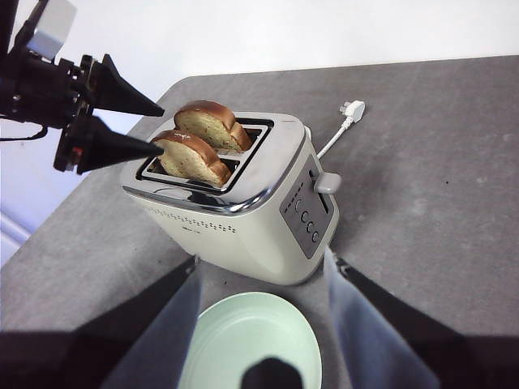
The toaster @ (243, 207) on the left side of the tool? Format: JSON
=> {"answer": true}
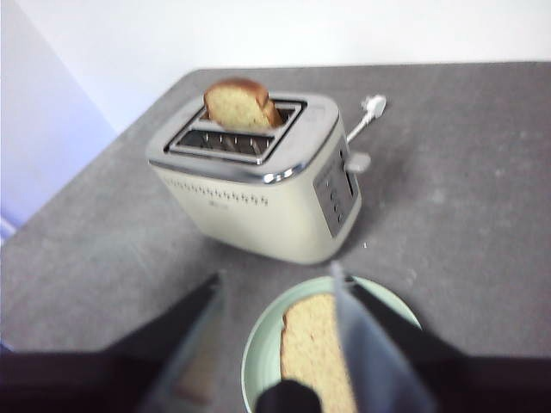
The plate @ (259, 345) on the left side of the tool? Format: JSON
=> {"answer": true}
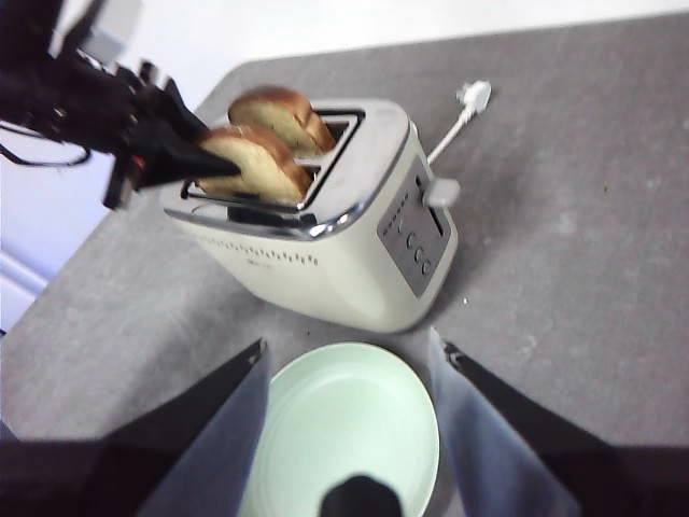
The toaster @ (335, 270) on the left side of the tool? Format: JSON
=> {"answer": true}
